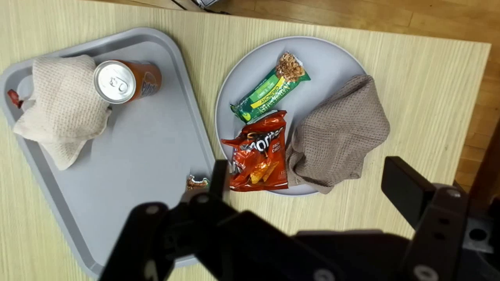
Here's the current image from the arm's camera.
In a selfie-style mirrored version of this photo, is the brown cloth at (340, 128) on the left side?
yes

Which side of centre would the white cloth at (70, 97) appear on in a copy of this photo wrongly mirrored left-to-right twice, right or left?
left

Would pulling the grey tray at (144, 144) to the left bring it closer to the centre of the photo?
no

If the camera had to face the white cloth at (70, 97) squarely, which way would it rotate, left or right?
left

